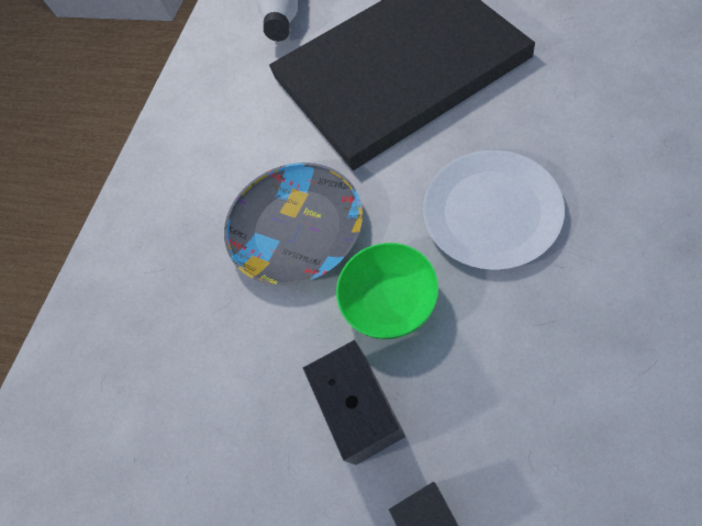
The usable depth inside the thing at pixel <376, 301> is 0.024 m.
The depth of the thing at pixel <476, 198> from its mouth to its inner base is 0.007 m.
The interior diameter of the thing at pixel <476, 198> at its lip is 0.128 m.
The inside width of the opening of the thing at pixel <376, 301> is 0.084 m.
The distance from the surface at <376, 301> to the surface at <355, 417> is 0.116 m.
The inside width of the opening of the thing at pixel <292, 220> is 0.129 m.
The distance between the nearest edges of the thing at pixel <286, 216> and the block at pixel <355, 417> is 0.080 m.
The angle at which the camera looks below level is 62°.
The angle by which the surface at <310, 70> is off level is 0°.
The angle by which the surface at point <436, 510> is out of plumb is 90°.
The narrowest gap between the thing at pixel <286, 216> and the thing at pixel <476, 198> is 0.058 m.
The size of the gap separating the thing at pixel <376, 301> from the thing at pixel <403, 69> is 0.105 m.
